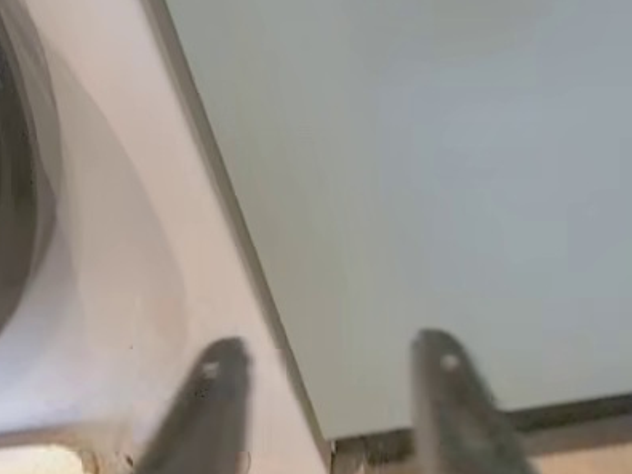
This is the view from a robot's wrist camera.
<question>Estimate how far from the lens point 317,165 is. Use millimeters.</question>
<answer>492 mm</answer>
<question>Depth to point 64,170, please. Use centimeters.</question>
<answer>50.0 cm</answer>
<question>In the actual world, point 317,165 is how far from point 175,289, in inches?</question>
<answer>5.6 in</answer>
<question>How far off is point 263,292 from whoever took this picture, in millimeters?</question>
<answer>555 mm</answer>
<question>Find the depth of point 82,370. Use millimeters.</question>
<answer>598 mm</answer>
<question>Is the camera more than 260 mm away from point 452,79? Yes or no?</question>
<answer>yes</answer>
